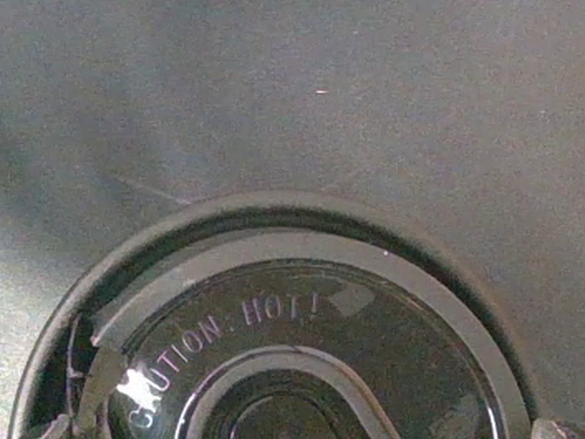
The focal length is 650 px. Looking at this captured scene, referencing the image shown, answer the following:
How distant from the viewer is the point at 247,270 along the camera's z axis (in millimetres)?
96

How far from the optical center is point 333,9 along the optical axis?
23.3 centimetres

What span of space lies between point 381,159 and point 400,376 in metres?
0.131

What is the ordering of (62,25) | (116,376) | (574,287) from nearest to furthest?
1. (116,376)
2. (574,287)
3. (62,25)

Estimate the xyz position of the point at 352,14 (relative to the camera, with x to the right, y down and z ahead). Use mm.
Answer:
(21, -73, 232)

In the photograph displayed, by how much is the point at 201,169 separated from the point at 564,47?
132 millimetres

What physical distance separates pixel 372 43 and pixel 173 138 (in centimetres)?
7.7

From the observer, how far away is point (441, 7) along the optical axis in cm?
23.1

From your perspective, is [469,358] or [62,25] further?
[62,25]

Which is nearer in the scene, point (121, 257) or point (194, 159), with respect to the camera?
point (121, 257)

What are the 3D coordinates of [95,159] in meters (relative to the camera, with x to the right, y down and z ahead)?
(-0.068, -0.021, 0.224)

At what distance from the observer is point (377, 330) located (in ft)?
0.315

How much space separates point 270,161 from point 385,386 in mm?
135

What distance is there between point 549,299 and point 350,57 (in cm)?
10.4

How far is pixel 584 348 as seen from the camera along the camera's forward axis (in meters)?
0.199

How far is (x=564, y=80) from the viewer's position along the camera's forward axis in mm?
221

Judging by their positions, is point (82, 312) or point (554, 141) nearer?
point (82, 312)

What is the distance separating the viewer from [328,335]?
0.095 m

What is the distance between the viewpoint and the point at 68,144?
226mm

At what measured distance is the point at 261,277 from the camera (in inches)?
3.78

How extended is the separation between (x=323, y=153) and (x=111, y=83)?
80 millimetres

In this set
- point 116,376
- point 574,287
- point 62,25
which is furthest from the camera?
point 62,25

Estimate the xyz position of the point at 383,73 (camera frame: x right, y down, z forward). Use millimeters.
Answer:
(31, -50, 226)
